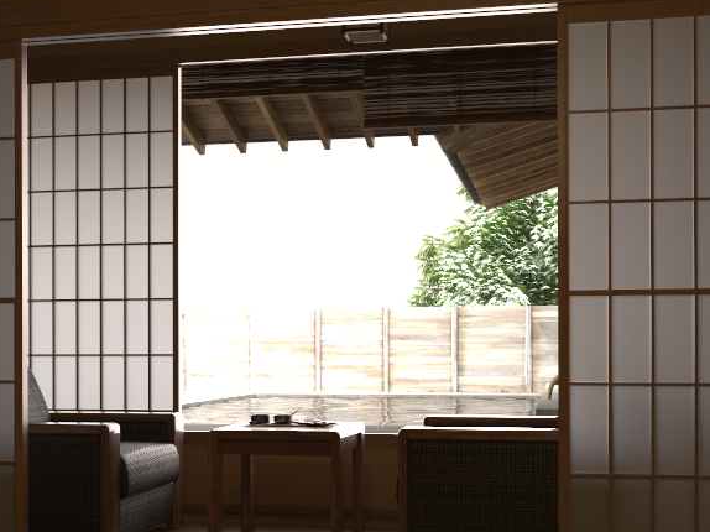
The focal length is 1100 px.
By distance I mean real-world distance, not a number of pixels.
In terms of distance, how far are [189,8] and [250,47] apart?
174 cm

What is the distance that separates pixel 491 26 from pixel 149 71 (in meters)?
1.75

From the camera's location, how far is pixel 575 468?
6177 mm

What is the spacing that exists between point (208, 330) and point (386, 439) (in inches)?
267

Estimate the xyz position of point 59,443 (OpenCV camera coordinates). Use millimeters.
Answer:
(-1154, 693, 4225)

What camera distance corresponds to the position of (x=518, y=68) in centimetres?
541

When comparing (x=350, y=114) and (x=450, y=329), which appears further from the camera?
(x=450, y=329)

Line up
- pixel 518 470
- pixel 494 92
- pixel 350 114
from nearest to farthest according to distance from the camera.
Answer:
1. pixel 518 470
2. pixel 494 92
3. pixel 350 114

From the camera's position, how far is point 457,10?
3709 millimetres

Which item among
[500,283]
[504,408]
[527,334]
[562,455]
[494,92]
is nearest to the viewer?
[562,455]

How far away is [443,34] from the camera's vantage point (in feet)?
17.7

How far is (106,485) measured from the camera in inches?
164

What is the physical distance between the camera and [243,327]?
1181 cm

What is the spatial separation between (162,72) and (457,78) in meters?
1.50

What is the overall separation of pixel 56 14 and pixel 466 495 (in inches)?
89.1

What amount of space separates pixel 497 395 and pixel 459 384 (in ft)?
2.61

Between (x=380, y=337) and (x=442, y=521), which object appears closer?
(x=442, y=521)

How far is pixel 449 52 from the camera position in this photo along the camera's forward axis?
18.0ft

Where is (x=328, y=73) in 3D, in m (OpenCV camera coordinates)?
(-0.13, -0.96, 5.58)

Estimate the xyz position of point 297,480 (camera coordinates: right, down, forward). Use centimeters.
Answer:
(-29, 107, 539)

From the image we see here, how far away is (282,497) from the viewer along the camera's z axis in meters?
5.40

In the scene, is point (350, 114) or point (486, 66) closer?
point (486, 66)

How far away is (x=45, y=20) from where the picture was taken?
3960mm
